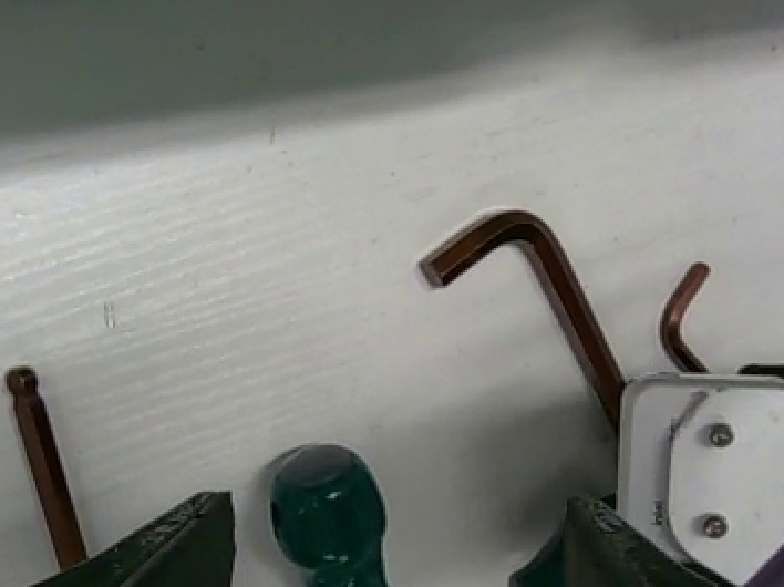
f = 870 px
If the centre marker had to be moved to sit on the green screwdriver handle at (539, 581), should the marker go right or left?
right
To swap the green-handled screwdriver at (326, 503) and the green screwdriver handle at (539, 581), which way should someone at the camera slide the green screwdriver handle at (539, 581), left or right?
left
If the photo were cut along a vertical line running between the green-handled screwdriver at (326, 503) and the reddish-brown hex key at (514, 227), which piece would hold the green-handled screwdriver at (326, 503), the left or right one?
left
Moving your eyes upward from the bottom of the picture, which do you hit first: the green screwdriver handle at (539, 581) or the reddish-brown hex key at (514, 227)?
the green screwdriver handle
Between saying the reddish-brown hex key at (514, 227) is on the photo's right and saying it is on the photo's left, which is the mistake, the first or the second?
the second
